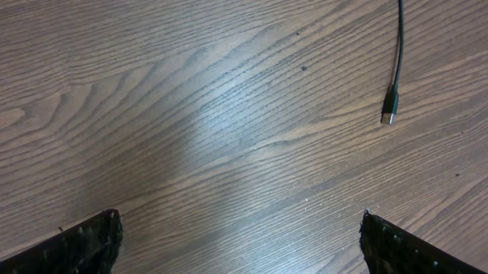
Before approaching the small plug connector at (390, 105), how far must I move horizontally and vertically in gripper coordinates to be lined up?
right 183 millimetres, down 27 millimetres

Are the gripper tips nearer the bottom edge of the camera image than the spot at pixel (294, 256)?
no

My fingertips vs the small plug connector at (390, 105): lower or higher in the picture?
lower

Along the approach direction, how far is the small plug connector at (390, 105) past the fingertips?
225 millimetres

